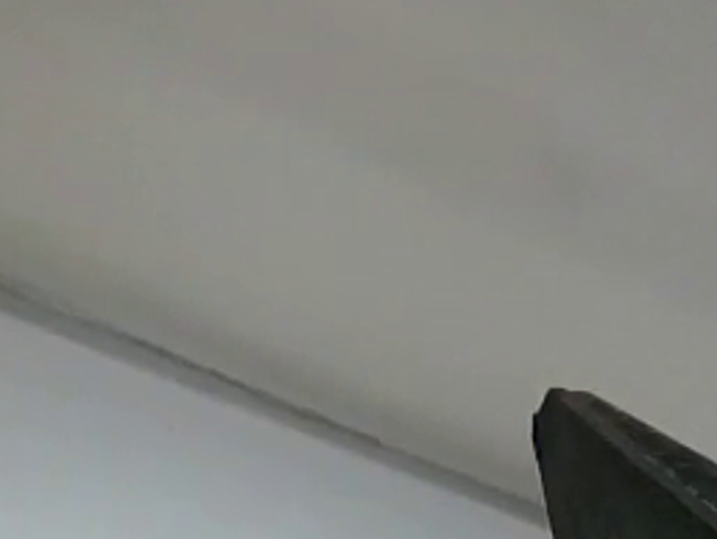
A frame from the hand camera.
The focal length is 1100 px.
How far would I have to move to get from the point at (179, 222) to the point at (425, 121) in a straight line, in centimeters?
17.3 cm
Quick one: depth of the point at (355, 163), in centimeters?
64.4 cm
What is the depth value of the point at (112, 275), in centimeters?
72.6 cm
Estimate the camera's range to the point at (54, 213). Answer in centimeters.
68.7 cm
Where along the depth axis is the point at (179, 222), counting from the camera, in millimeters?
687 mm
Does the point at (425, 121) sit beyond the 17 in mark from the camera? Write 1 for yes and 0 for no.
1
